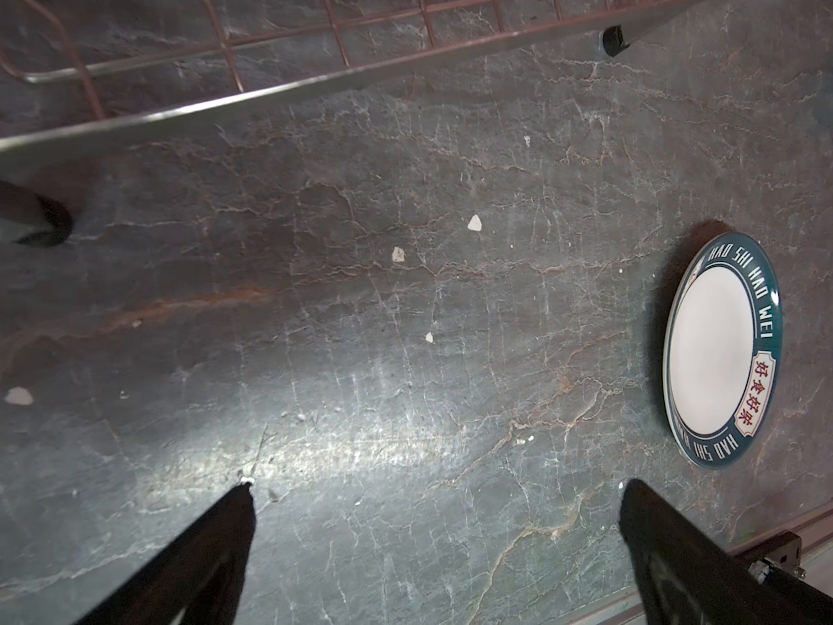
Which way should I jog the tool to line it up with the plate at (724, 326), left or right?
Right.

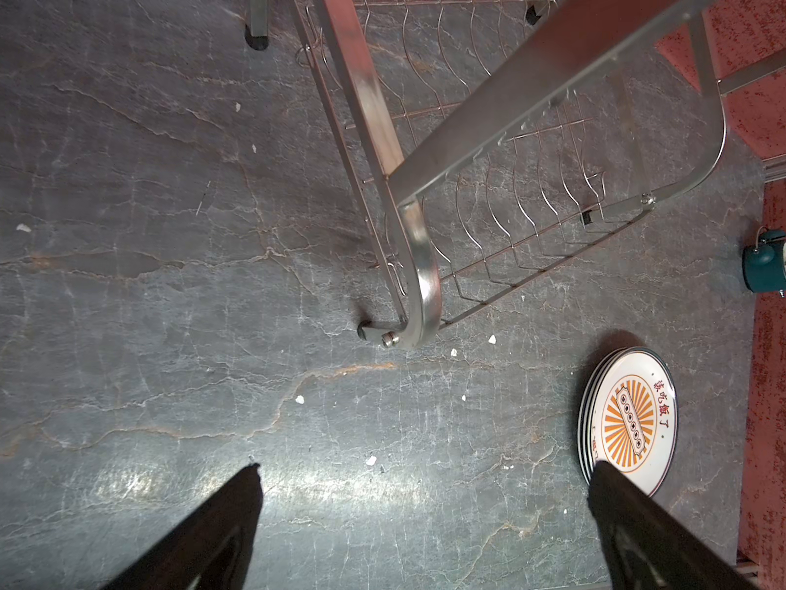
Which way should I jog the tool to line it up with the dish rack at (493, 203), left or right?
Right.

